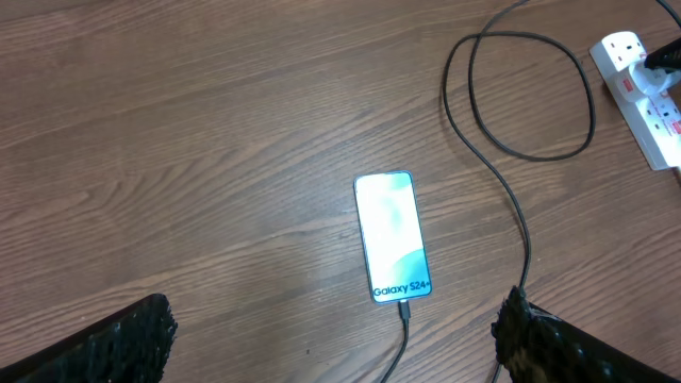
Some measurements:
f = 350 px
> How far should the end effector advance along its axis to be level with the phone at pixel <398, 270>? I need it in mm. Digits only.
270
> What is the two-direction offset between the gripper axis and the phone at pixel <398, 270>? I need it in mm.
right by 71, down by 203
